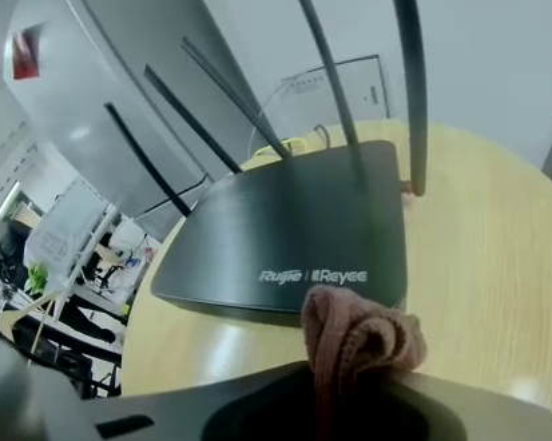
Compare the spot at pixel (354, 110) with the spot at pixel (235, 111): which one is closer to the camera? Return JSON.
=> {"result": "spot at pixel (354, 110)"}
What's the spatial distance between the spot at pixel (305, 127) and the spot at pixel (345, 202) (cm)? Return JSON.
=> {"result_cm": 60}
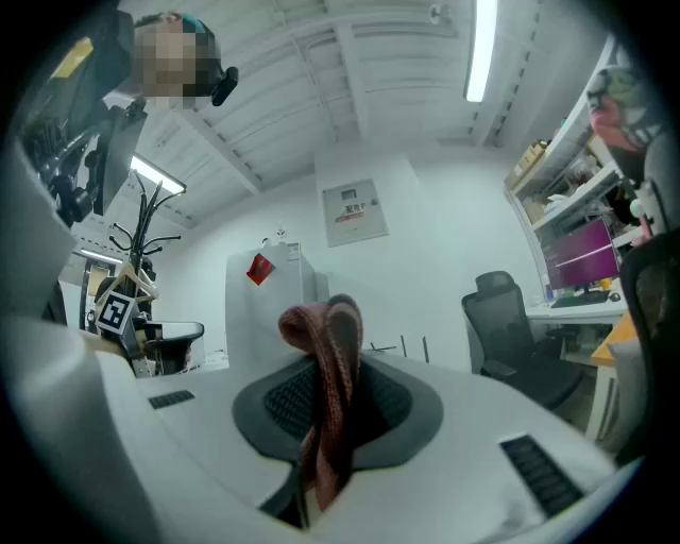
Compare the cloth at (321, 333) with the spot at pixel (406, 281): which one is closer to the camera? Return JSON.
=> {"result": "cloth at (321, 333)"}
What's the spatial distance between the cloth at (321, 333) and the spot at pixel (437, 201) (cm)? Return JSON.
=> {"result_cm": 171}
